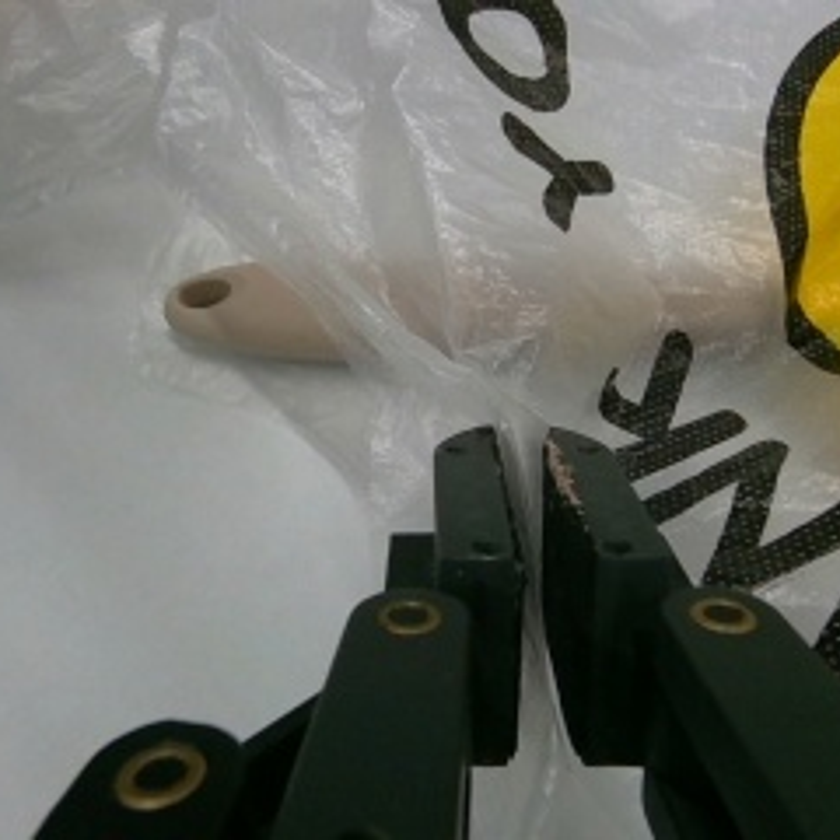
(1) From this photo, how wide is the wooden handle at (243, 316)? Answer in inches. Digits only.
Solution: 0.8
(2) Guess the length of the wooden handle at (243, 316). Answer in inches. Digits only.
Solution: 1.3
(3) Find the distance between the wooden handle at (243, 316) and the camera. Answer in inches. Digits only.
Solution: 6.4
